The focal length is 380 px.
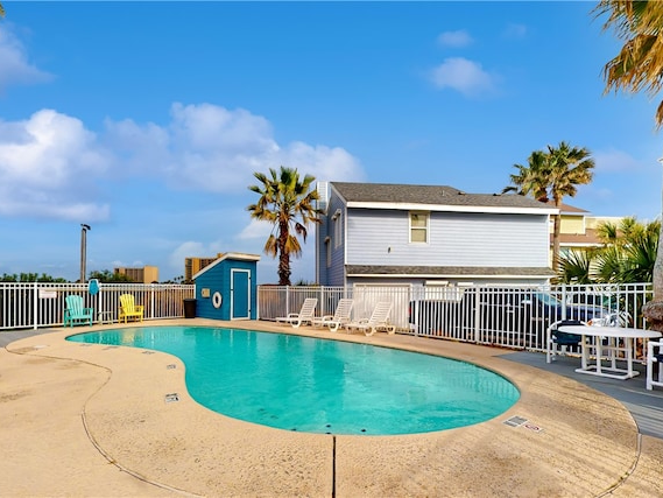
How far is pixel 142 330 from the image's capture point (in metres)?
13.8

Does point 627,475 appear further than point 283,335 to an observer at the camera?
No

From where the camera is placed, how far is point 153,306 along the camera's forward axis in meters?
16.5

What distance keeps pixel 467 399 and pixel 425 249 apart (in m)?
12.3

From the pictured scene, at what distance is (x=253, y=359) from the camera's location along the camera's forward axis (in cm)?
916

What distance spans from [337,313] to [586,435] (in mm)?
10579

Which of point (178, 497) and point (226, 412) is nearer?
point (178, 497)

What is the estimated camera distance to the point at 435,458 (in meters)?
3.33

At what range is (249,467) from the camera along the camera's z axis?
3102 millimetres

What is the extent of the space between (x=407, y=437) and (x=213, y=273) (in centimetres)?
1464

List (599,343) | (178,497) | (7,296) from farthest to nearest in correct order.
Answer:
1. (7,296)
2. (599,343)
3. (178,497)

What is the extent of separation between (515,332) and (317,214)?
13069 mm

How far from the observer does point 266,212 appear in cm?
1883

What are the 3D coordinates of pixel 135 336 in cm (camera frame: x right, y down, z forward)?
(-645, 287, 1241)

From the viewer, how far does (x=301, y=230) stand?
19.4 meters

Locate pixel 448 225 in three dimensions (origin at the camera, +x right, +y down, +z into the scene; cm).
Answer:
(537, -109, 1807)

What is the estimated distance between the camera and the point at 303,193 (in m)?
19.3

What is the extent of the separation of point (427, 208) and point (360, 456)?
1517cm

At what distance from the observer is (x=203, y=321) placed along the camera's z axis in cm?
1628

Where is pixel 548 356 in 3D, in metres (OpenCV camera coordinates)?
(4.27, 2.11, 7.78)

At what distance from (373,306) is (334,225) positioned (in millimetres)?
6257

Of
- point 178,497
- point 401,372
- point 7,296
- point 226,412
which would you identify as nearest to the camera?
point 178,497
